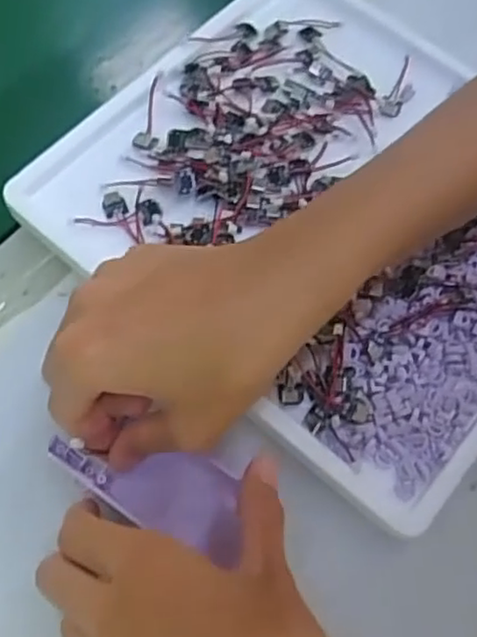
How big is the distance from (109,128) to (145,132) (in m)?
0.02

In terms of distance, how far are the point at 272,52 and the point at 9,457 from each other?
0.910 feet

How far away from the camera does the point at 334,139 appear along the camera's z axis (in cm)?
38.0

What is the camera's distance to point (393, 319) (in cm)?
32.6

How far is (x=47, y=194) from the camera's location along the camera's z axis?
355 millimetres

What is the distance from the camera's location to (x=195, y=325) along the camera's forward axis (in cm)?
23.7

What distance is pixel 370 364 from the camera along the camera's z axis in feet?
1.04

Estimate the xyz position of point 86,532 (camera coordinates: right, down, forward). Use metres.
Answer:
(-0.059, 0.082, 0.253)

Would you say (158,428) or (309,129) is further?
(309,129)

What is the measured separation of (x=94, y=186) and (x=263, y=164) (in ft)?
0.31

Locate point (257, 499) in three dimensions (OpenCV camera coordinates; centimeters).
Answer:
(0.8, 7.4, 26.7)

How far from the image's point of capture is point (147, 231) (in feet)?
1.15

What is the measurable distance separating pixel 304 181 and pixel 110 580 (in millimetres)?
232

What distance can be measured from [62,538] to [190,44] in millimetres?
290

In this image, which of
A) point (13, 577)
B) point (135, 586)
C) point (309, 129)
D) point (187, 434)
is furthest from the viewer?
point (309, 129)

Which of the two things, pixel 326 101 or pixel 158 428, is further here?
pixel 326 101

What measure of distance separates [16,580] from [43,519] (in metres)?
0.03

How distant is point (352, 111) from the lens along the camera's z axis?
0.39 metres

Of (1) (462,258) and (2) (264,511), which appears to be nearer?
(2) (264,511)

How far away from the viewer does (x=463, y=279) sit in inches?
13.25

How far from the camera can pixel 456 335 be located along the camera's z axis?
329 millimetres

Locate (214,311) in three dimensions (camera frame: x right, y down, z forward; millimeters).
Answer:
(-9, -2, 237)

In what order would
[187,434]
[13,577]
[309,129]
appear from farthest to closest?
1. [309,129]
2. [13,577]
3. [187,434]
